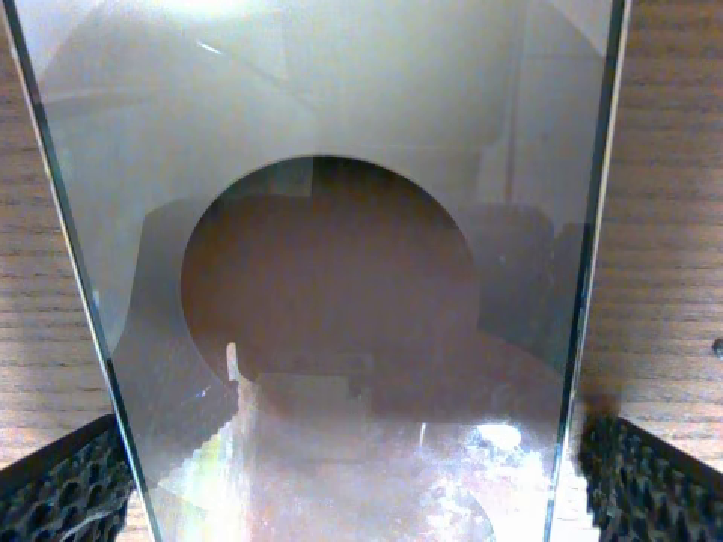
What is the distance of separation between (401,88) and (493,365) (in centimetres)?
4.4

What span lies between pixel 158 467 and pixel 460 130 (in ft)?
0.251

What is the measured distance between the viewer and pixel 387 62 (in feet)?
0.199

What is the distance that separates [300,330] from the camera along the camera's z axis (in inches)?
3.00

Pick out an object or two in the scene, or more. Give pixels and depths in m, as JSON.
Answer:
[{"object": "glossy phone", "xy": [348, 226], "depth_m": 0.070}]

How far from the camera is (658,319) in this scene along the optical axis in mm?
85

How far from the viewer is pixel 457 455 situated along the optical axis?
84mm

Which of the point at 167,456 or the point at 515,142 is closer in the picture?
the point at 515,142

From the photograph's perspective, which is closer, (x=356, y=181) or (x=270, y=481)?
(x=356, y=181)

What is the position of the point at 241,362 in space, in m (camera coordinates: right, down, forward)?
(-0.019, 0.015, 0.078)

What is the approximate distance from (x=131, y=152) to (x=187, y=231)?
13mm

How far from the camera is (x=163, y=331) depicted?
77 millimetres

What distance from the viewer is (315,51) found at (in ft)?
0.198

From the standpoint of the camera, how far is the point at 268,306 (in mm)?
75

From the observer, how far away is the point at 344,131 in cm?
6.4

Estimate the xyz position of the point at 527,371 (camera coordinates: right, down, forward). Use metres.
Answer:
(0.027, 0.016, 0.078)

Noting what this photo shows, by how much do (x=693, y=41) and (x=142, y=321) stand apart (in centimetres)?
9.2
